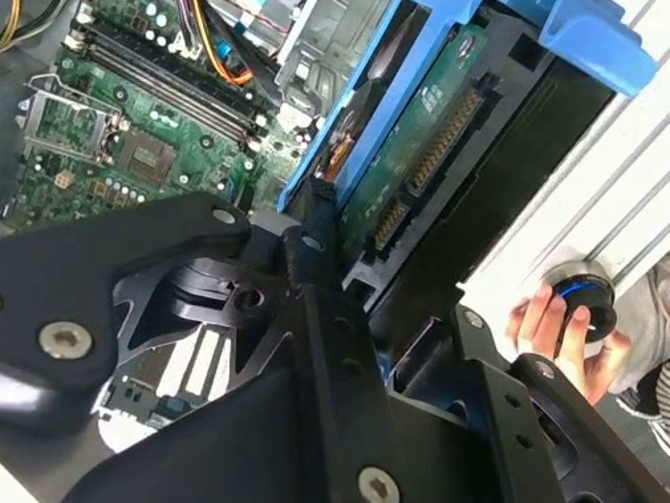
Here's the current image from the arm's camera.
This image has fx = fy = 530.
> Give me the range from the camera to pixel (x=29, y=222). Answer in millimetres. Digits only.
454
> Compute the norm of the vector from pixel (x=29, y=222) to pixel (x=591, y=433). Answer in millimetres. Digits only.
477
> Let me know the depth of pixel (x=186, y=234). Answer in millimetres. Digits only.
97
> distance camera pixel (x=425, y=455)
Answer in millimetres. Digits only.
80
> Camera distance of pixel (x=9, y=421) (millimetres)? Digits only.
62
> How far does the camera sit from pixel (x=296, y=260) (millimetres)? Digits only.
111
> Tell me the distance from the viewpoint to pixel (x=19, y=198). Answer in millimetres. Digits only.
454
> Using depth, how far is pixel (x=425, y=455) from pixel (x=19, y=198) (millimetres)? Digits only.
480
